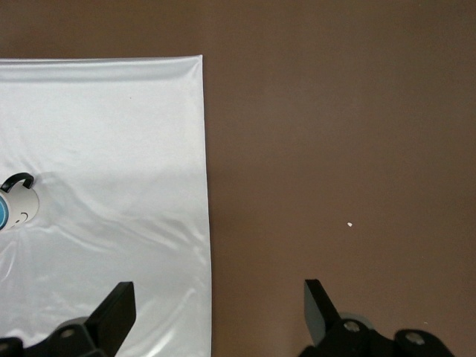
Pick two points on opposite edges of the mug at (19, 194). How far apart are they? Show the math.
Real size ≈ 10.0 cm
Opposite edges: (19, 173), (19, 224)
Apparent size = 224 - 173 = 51 px
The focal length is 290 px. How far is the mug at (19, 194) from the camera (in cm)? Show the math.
Depth = focal length × real size / apparent size = 290 × 10.0 / 51 = 56.9 cm
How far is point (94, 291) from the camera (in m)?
0.637
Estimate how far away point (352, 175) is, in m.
0.600
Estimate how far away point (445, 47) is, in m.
0.563
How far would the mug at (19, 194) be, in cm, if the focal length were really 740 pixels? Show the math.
Depth = focal length × real size / apparent size = 740 × 10.0 / 51 = 145.1 cm
